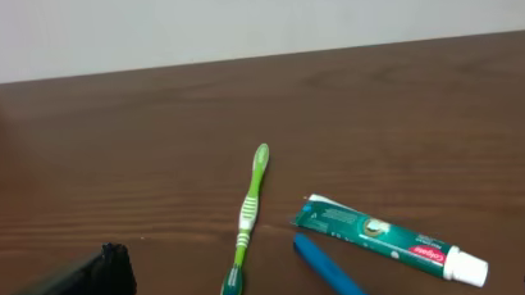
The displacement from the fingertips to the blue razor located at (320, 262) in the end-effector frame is 0 inches to the right, 5 inches down and 5 inches forward.
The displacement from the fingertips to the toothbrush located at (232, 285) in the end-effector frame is 2 inches to the left, 6 inches down and 5 inches forward.
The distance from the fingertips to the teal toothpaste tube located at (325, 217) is 9 inches.
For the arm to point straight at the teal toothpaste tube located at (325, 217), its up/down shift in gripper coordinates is 5 inches down.
